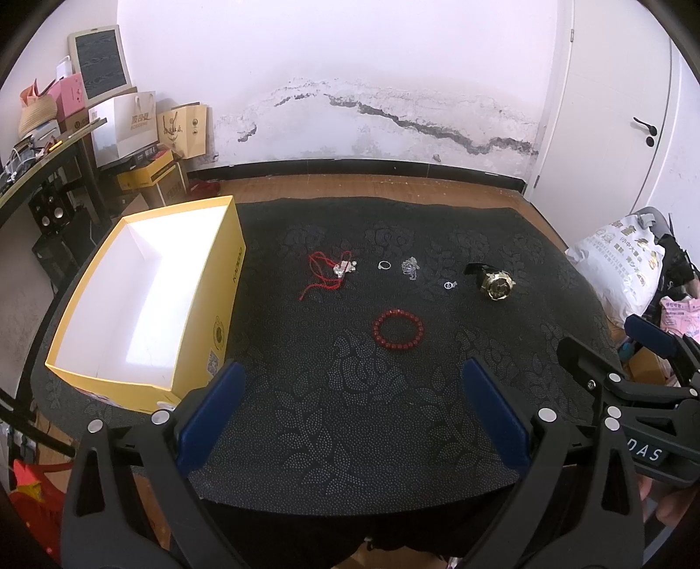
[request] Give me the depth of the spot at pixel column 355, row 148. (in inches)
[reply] It's about 60.7 inches away.
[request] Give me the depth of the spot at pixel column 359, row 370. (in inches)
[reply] It's about 12.3 inches away.
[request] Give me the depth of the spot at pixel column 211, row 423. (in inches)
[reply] It's about 3.0 inches away.
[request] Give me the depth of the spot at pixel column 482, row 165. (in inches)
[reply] It's about 63.3 inches away.
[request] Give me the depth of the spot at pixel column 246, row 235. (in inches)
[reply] It's about 18.9 inches away.
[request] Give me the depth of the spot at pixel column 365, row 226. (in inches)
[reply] It's about 20.0 inches away.
